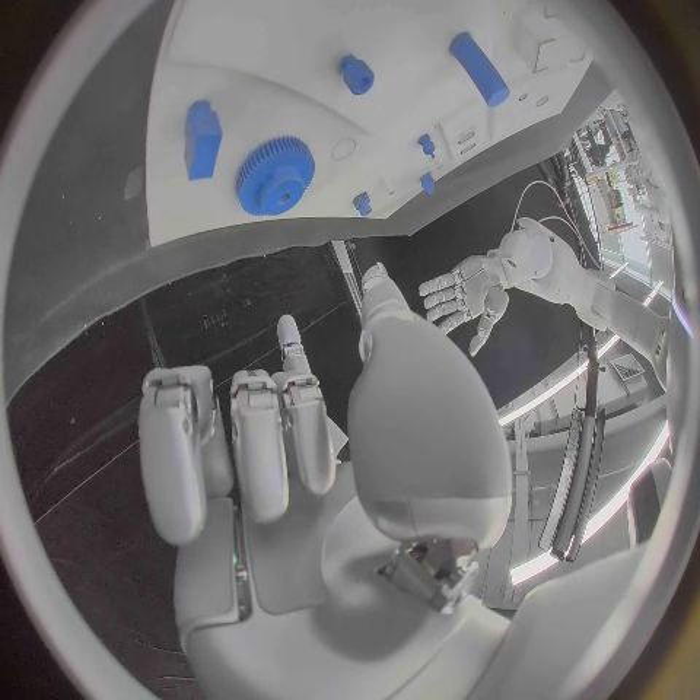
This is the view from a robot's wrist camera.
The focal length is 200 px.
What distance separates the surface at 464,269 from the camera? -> Looks like 32.2 centimetres.
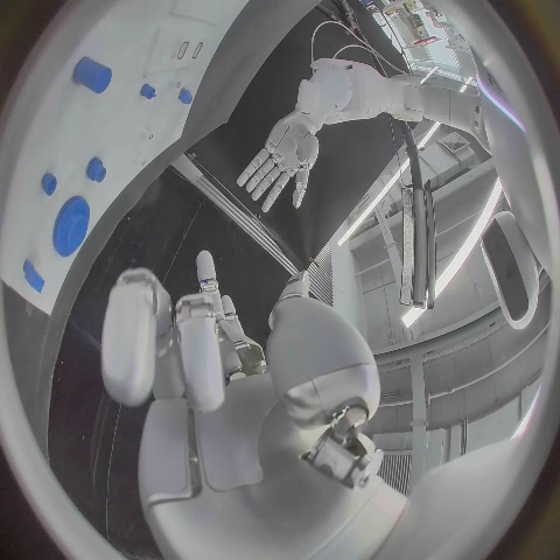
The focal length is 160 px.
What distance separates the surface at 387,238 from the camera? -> Looks like 207.0 centimetres.
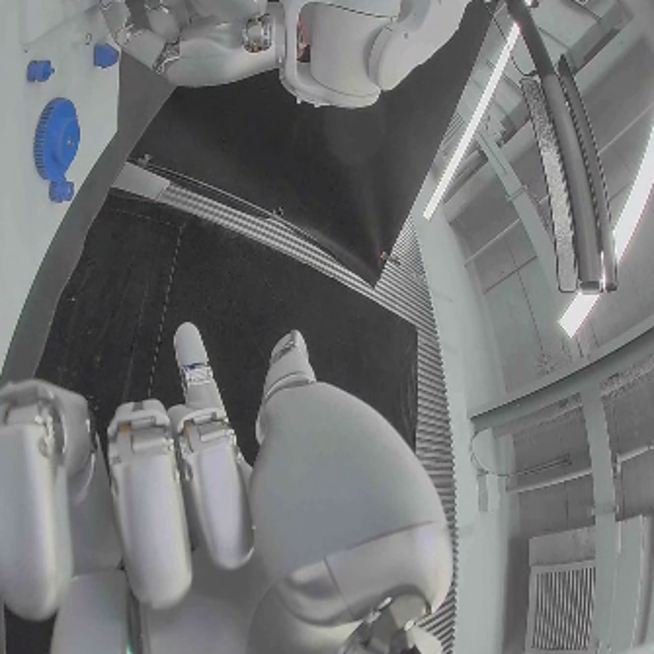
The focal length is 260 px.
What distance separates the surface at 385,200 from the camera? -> Looks like 119.0 centimetres.
